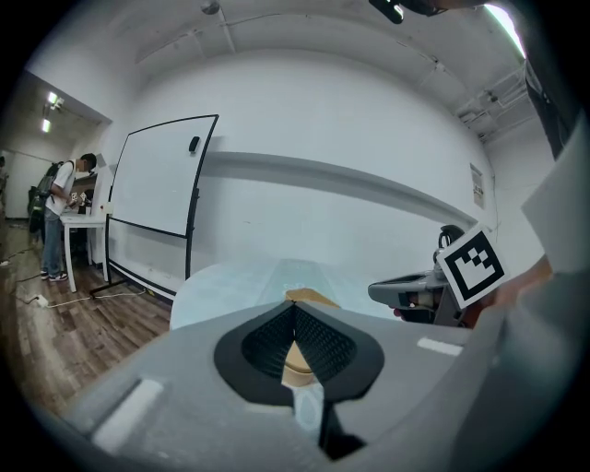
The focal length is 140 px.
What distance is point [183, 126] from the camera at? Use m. I'd say 0.751m.
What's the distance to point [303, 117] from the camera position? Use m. Looks like 0.910m.
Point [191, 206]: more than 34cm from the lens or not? Yes.
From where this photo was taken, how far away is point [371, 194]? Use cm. Roughly 108.3cm from the viewpoint.
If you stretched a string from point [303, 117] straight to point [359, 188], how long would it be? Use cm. Around 73.9cm.
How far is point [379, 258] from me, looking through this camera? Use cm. It's 110.0cm away.
